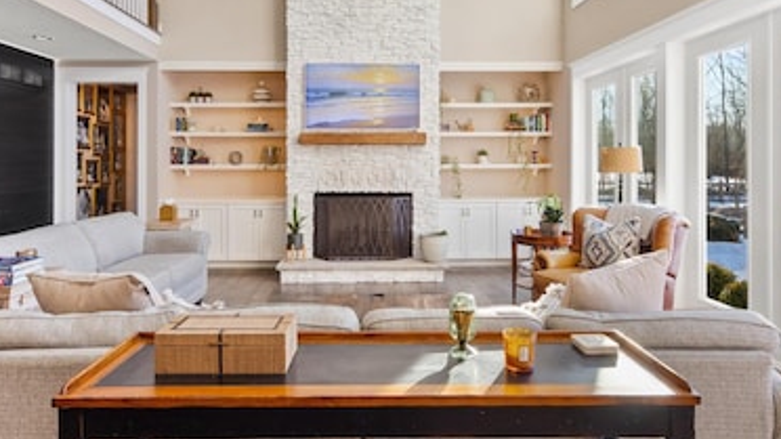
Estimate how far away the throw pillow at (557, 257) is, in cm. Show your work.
Edges: (536, 259), (579, 257)
True span ~ 33.2 cm
Span in the image = sqrt((579 - 536)**2 + (259 - 257)**2) = 43 px
Focal length ~ 620 px
Distance from the camera = focal length * true span / span in the image = 620 * 33.2 / 43 = 478.7 cm
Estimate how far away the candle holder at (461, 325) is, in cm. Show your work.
Edges: (462, 292), (462, 358)
True span ~ 18.0 cm
Span in the image = 358 - 292 = 66 px
Distance from the camera = focal length * true span / span in the image = 620 * 18.0 / 66 = 169.1 cm
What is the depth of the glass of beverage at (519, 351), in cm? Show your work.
Edges: (518, 327), (518, 375)
True span ~ 12.1 cm
Span in the image = 375 - 327 = 48 px
Distance from the camera = focal length * true span / span in the image = 620 * 12.1 / 48 = 156.3 cm
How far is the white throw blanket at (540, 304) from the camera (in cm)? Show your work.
Edges: (526, 314), (565, 285)
True span ~ 17.8 cm
Span in the image = sqrt((565 - 526)**2 + (314 - 285)**2) = 49 px
Distance from the camera = focal length * true span / span in the image = 620 * 17.8 / 49 = 225.2 cm
